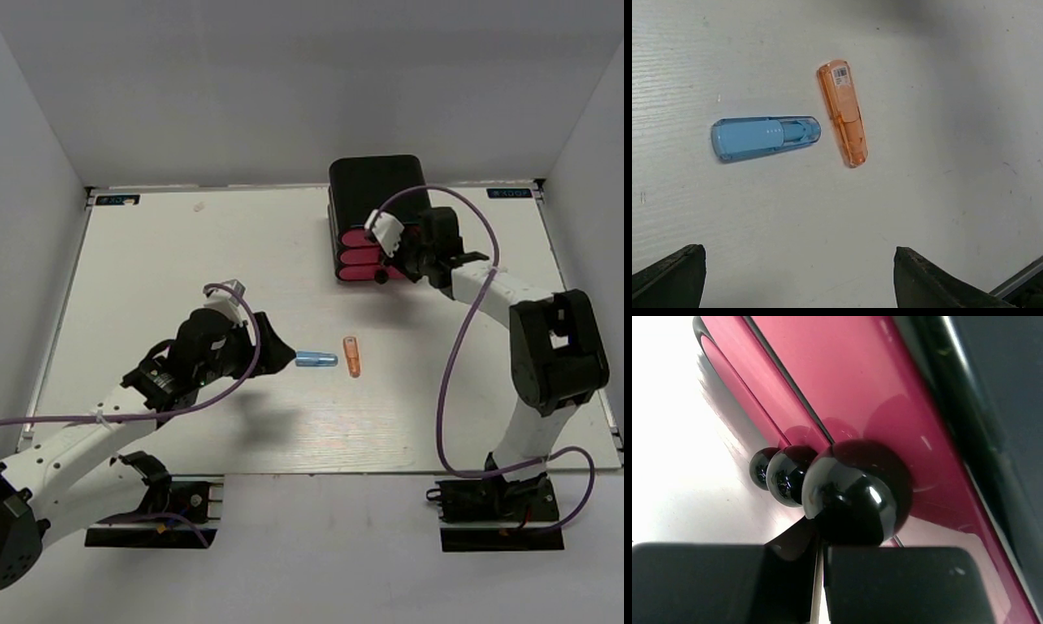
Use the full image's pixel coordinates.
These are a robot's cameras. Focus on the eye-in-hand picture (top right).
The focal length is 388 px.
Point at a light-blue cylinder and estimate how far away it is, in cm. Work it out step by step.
Position in the image: (766, 138)
Edges: (764, 117), (767, 155)
Span in pixels = sqrt((767 - 764)^2 + (155 - 117)^2) = 38 px
Real span: about 2.6 cm
Distance = focal length * real span / span in pixels = 388 * 2.6 / 38 = 26.5 cm
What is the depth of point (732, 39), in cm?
26.5
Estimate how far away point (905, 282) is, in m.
0.129
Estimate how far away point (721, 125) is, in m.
0.251
